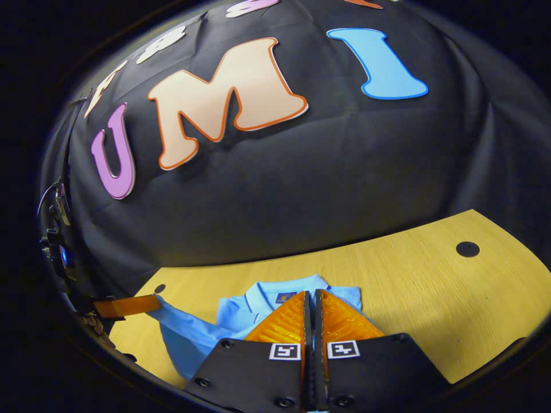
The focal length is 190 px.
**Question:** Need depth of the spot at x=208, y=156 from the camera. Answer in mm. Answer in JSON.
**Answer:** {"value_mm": 360}

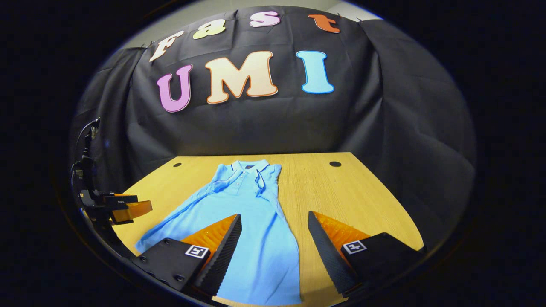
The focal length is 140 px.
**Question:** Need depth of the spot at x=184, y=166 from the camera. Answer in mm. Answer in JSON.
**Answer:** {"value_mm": 604}

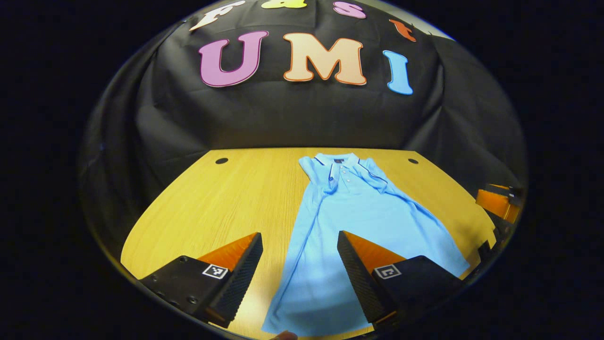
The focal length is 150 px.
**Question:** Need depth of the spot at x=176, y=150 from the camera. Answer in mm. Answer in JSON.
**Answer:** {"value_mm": 548}

